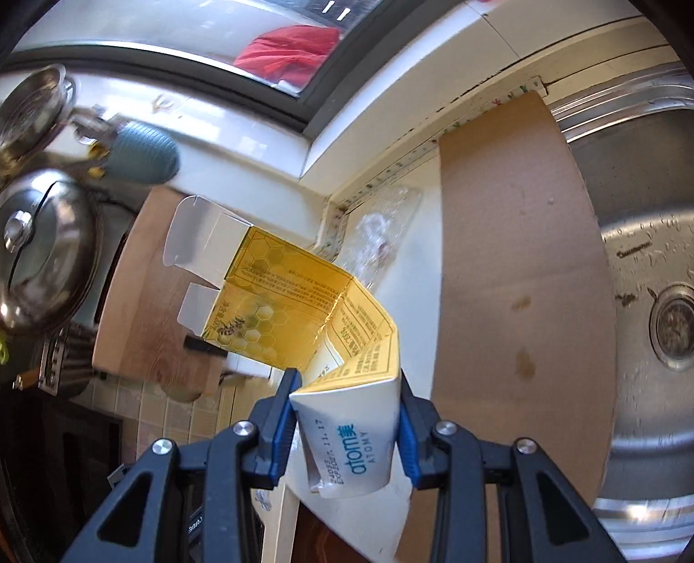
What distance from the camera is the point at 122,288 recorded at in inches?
12.23

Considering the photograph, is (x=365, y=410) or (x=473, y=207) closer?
(x=365, y=410)

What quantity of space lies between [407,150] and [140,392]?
1038 millimetres

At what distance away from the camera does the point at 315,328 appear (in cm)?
17.9

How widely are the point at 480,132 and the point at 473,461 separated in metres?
0.35

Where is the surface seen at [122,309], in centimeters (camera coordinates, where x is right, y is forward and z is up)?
(-32.8, 30.7, -3.4)

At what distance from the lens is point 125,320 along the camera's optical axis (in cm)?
31.0

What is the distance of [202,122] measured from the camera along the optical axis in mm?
427

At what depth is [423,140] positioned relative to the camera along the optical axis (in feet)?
1.23

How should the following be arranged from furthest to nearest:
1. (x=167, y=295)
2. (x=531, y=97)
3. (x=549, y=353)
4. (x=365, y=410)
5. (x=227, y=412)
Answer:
(x=227, y=412) > (x=167, y=295) > (x=531, y=97) > (x=549, y=353) > (x=365, y=410)

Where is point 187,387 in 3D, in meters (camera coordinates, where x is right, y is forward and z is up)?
(-0.263, 0.379, -0.171)

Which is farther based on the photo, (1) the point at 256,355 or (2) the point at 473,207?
(2) the point at 473,207

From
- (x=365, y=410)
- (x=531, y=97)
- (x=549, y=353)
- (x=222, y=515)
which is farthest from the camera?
(x=531, y=97)

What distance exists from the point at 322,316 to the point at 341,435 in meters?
0.10

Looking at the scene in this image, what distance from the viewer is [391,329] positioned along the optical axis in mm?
133

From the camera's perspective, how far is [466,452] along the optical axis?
0.207 feet

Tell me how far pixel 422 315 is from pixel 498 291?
0.10m

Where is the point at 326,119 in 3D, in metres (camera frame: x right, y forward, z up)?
(-0.041, 0.498, 0.332)

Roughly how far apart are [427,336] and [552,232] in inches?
6.30

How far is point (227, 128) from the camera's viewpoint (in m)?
0.46

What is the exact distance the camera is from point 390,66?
337mm

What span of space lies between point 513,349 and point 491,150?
0.22 m

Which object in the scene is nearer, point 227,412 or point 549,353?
point 549,353
